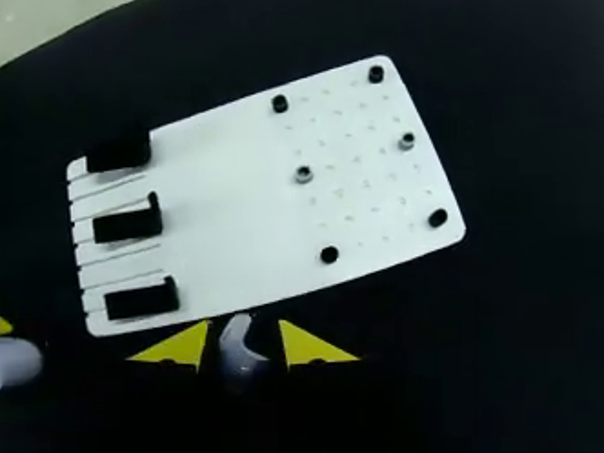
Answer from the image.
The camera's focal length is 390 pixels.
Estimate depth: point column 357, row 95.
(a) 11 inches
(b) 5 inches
(a) 11 inches
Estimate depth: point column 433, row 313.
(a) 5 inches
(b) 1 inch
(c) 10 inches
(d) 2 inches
(c) 10 inches
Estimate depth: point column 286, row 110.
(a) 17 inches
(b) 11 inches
(b) 11 inches
